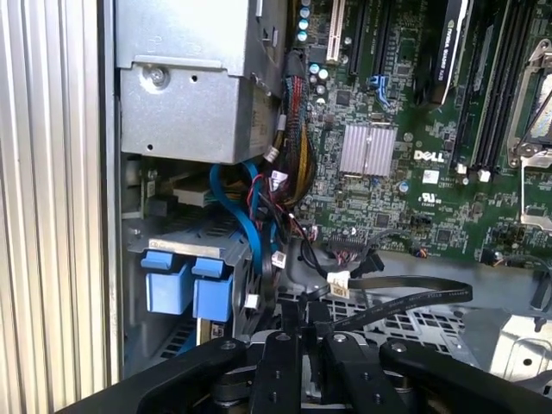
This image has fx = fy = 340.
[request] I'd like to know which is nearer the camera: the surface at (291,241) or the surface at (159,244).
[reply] the surface at (159,244)
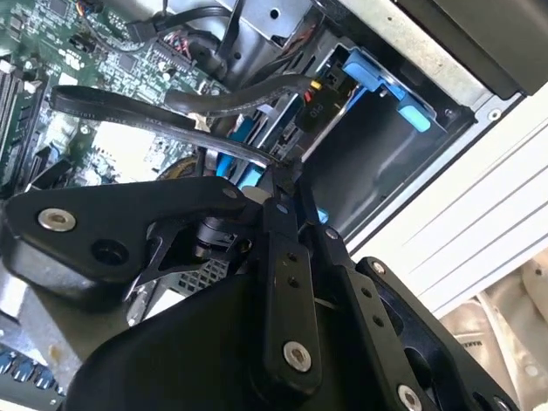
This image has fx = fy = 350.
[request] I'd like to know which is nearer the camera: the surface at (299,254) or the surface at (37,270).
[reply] the surface at (37,270)
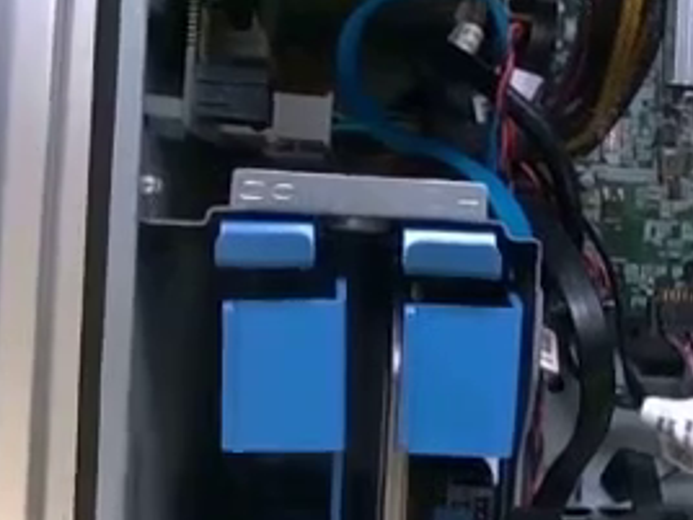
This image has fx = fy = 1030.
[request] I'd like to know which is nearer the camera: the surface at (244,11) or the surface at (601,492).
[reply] the surface at (244,11)
